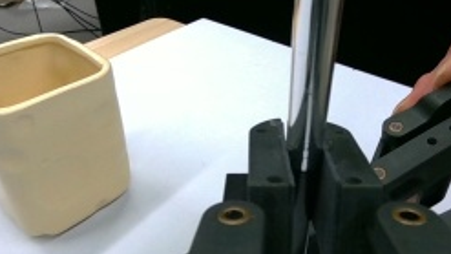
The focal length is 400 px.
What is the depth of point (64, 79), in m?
0.291
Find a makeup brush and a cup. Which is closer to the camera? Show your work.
Makeup brush: at (314, 17), depth ≈ 7.1 cm
Cup: at (33, 145), depth ≈ 22.1 cm
Compare the depths: 7.1 < 22.1
Answer: makeup brush
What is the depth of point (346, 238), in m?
0.078
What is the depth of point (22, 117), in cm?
20.9
